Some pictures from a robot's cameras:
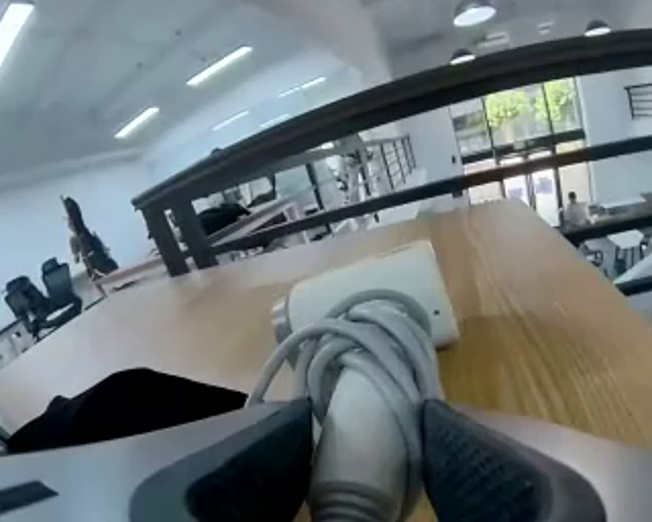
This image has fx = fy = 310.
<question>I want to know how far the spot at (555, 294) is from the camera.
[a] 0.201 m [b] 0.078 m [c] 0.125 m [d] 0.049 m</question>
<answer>a</answer>
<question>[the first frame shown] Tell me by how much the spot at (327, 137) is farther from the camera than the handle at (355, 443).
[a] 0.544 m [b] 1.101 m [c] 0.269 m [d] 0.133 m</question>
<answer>a</answer>
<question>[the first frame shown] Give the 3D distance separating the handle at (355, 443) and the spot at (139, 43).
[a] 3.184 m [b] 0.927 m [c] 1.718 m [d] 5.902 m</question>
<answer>d</answer>
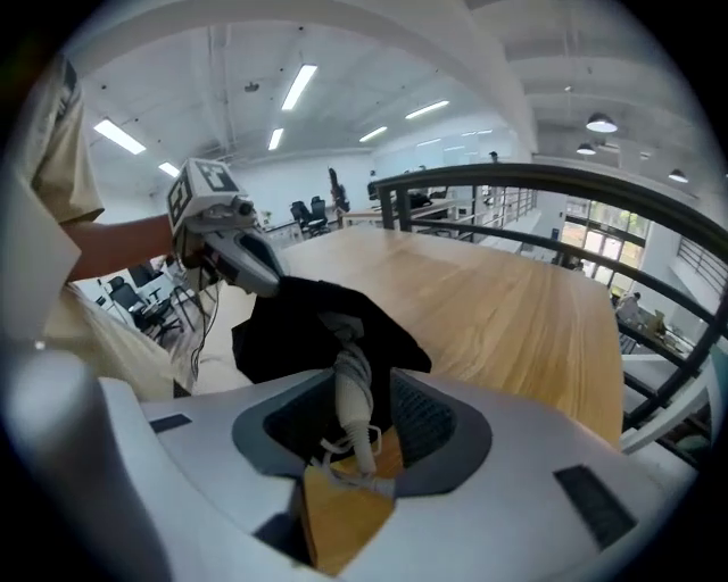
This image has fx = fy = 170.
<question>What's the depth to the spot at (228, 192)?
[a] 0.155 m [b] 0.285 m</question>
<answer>a</answer>
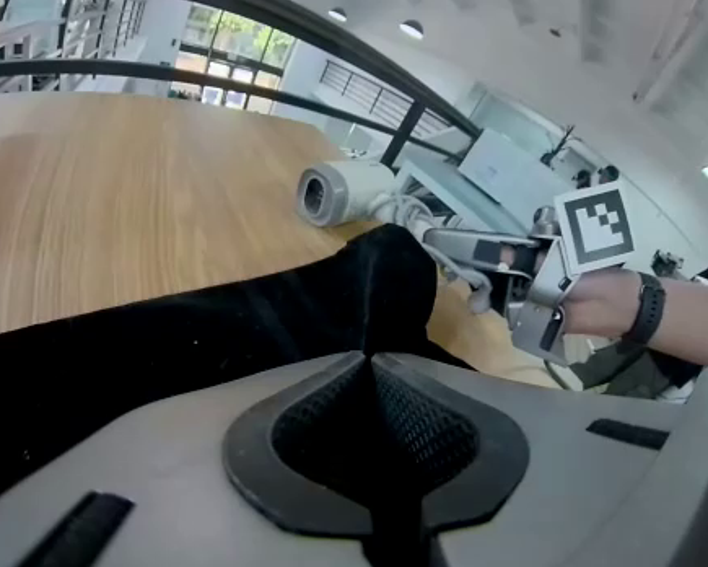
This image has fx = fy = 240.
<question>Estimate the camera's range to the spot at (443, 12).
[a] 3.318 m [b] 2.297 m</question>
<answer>a</answer>
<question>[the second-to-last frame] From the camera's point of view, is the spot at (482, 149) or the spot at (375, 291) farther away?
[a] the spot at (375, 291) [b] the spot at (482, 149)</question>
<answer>b</answer>
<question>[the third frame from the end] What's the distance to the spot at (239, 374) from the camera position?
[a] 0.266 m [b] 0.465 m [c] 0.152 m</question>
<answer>a</answer>
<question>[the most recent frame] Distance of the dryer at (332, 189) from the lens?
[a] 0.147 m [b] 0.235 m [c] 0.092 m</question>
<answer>b</answer>
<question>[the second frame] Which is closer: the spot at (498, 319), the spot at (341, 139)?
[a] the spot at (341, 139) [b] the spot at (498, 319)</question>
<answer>b</answer>
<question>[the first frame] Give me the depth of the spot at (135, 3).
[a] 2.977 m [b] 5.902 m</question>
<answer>a</answer>
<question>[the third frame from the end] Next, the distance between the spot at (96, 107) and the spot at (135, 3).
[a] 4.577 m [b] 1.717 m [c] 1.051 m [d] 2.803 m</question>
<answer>d</answer>
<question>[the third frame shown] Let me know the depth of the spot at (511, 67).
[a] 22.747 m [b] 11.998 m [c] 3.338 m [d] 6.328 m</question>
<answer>c</answer>
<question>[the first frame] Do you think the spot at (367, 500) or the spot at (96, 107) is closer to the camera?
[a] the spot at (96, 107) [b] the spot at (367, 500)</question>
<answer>b</answer>
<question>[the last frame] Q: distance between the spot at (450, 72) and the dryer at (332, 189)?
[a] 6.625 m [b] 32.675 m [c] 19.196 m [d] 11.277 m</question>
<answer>a</answer>
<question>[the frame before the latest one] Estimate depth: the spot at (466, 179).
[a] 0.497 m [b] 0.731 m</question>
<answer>a</answer>
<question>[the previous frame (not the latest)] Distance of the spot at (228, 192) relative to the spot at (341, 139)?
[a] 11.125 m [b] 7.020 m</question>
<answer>b</answer>
